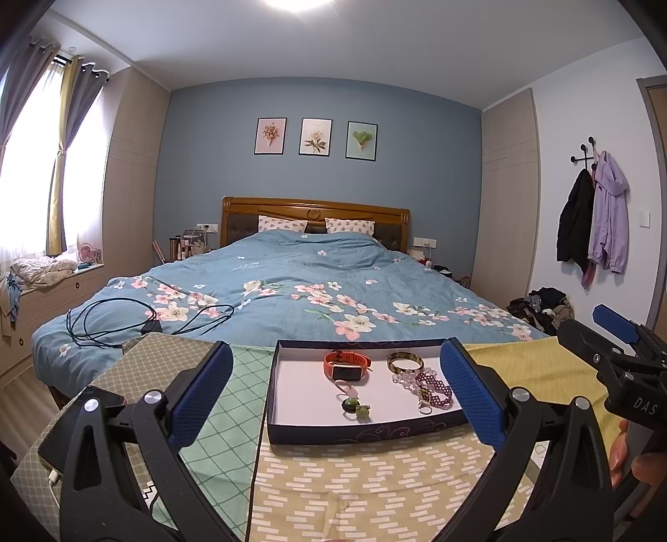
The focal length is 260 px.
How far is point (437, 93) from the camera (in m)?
2.136
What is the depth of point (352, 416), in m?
0.267
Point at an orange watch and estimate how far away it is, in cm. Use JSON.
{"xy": [341, 365], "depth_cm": 33.5}
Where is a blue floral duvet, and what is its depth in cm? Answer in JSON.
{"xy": [288, 284], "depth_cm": 91.4}
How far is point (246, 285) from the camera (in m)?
0.946
